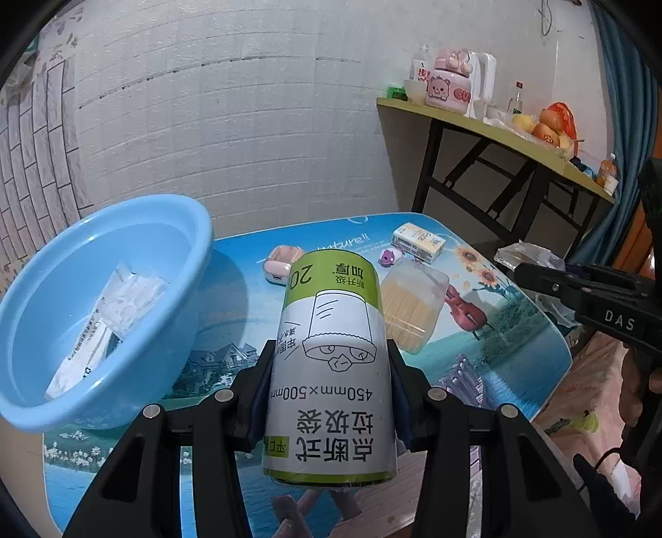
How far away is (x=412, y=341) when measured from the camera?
20.7 centimetres

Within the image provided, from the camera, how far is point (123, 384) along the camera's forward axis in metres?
0.083

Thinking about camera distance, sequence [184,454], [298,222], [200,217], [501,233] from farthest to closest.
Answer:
[298,222] → [501,233] → [200,217] → [184,454]

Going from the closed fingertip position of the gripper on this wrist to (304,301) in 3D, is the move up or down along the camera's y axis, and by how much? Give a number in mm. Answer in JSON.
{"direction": "up", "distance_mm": 27}

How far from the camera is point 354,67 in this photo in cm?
53.6

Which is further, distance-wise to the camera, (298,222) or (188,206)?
(298,222)

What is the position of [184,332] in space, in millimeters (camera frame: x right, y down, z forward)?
(-100, 36, 152)

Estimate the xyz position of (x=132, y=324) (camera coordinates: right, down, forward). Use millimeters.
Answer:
(-169, 38, 167)

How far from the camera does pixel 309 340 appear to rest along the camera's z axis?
0.085 metres

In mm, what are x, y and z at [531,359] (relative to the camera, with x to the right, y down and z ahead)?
(212, 83, 196)

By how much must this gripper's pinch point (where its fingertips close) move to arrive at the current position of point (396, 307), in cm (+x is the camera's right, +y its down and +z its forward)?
(6.2, -1.0, 9.8)

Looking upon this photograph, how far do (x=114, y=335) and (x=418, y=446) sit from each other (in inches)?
10.04

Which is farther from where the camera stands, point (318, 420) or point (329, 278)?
point (329, 278)

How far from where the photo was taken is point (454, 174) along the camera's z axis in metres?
0.660

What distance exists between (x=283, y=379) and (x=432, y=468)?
0.180ft

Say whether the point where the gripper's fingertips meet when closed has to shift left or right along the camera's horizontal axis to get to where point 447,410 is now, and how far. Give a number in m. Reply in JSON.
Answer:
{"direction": "right", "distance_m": 0.037}

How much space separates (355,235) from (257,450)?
0.291 meters

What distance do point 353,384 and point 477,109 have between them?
77.0 centimetres

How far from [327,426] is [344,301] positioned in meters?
0.046

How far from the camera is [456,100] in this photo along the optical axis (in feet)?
1.344

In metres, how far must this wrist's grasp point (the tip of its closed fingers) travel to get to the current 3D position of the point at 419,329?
0.114

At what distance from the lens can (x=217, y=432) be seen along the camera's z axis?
58 millimetres

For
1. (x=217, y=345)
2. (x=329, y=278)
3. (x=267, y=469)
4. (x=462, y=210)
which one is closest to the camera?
(x=267, y=469)

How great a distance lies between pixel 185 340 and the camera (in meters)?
0.155

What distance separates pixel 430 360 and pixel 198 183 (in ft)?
2.351

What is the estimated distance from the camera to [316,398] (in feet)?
0.233

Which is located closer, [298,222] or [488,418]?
[488,418]
